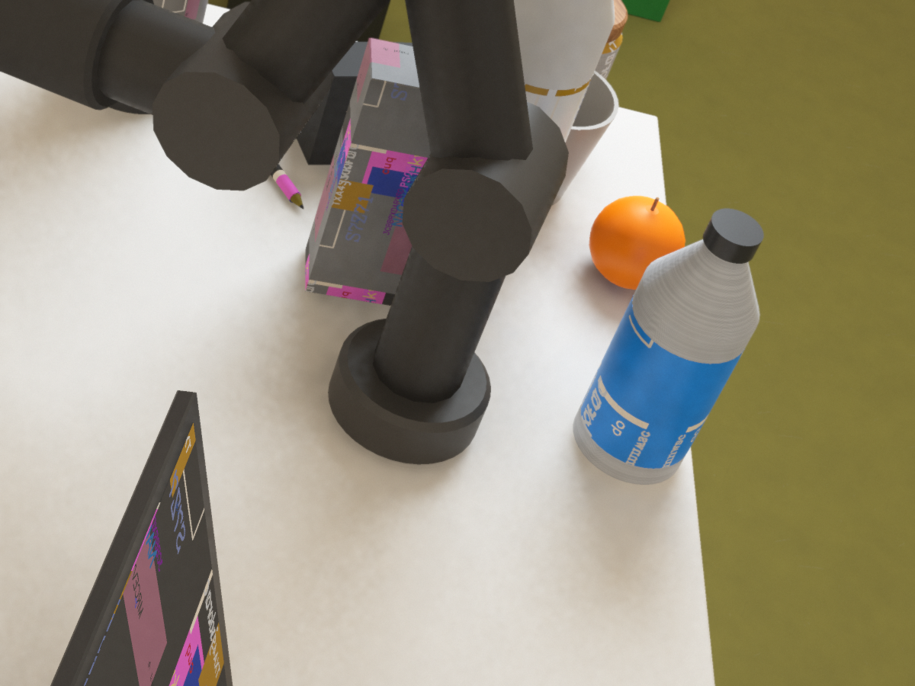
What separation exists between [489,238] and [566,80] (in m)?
0.19

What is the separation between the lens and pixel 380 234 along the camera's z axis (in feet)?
3.50

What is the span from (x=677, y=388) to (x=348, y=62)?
1.040ft

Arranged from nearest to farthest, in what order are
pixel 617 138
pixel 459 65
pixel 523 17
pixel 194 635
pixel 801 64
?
pixel 194 635 < pixel 459 65 < pixel 523 17 < pixel 617 138 < pixel 801 64

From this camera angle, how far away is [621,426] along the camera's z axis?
40.67 inches

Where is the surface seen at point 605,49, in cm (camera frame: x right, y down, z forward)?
(10.1, -20.1, 122.4)

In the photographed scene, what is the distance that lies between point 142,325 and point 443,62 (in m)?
0.28

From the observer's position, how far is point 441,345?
3.201 feet

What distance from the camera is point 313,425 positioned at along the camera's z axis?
101.9 centimetres

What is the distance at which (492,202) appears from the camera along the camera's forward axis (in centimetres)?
89.1

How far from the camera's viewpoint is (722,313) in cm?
97.5

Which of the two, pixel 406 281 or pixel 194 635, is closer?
pixel 194 635

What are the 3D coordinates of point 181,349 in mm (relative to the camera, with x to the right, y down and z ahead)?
(-159, 4, 1032)

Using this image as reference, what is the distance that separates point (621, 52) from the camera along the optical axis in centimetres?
306.4

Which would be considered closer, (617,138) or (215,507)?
(215,507)

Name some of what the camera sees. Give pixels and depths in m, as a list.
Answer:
- bottle (672, 354): 0.988 m

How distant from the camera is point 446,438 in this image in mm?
1006

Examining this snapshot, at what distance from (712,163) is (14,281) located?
200.4cm
